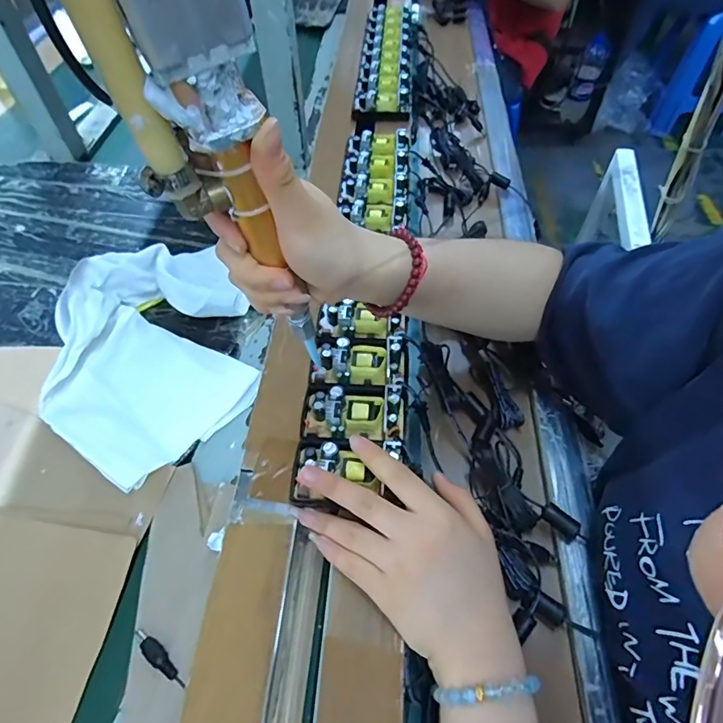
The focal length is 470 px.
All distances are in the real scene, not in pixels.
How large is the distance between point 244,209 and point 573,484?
321 millimetres

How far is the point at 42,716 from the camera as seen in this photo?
305mm

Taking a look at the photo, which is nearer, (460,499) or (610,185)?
(460,499)

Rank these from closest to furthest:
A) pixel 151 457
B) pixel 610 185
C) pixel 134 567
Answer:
pixel 134 567 → pixel 151 457 → pixel 610 185

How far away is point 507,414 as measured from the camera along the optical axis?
41.6 cm

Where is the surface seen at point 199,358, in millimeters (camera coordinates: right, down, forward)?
(-157, -3, 453)

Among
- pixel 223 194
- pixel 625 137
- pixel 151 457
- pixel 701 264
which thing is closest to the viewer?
pixel 223 194

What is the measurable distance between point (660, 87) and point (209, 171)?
8.708 ft

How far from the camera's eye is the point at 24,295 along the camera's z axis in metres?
0.522

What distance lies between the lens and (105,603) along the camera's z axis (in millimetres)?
343

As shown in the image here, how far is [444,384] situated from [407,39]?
25.81 inches

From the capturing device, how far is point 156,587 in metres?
0.343

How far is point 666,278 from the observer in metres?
0.280

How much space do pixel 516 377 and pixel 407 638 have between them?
248mm

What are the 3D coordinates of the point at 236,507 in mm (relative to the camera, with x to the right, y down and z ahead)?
(-90, 105, 334)

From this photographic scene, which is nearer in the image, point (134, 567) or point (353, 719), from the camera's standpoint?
point (353, 719)

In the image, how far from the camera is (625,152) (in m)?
0.704

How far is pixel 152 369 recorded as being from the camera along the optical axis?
1.440ft

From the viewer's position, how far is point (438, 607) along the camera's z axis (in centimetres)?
27.1

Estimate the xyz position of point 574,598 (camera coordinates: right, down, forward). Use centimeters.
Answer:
(14.9, 16.6, 32.6)

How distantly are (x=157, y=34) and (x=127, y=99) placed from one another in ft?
0.103

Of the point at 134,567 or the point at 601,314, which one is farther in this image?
the point at 134,567

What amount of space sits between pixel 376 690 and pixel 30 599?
0.868 ft
